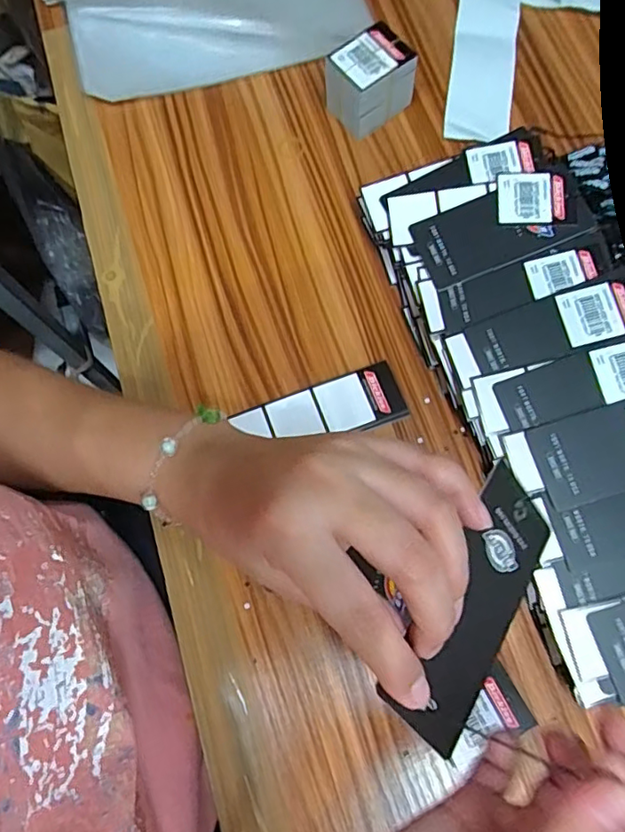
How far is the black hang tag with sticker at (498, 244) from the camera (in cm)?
36.1
